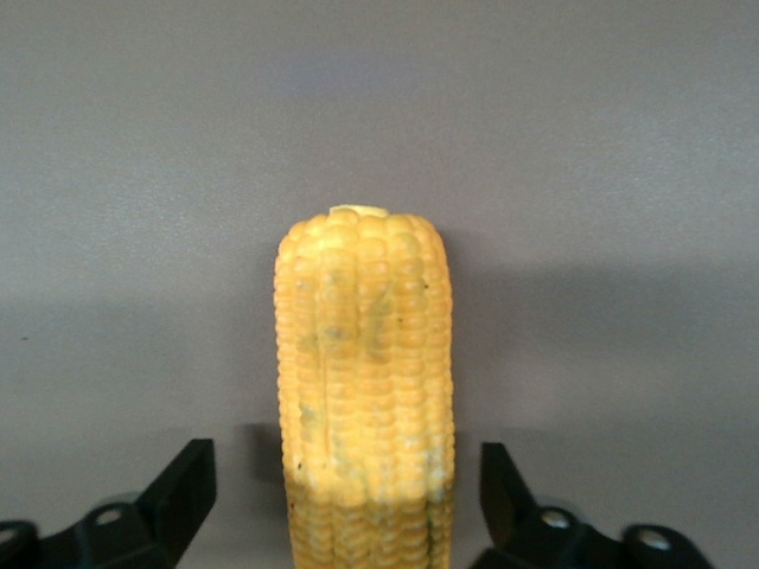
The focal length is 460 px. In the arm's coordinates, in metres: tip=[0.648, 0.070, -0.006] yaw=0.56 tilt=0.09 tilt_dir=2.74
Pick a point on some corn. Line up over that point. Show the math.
Corn: at (362, 285)
Going straight down, the gripper lands at: (352, 453)
Error right in the picture: about 0.008 m
Error up in the picture: about 0.062 m
Picture right, in the arm's axes = (cos(yaw), sin(yaw)) = (cos(0.56), sin(0.56)) = (0.847, 0.531)
Picture up, in the arm's axes = (-sin(yaw), cos(yaw)) = (-0.531, 0.847)
Move = error right * picture right + error up * picture up = 0.008 * (0.847, 0.531) + 0.062 * (-0.531, 0.847) = (-0.026, 0.057) m
Goal = tip + move = (0.648, 0.070) + (-0.026, 0.057) = (0.622, 0.127) m
Distance to move = sqrt((-0.026)^2 + 0.057^2) = 0.063 m
Lined up already (within 0.02 m)? 0.063 >= 0.02, so no
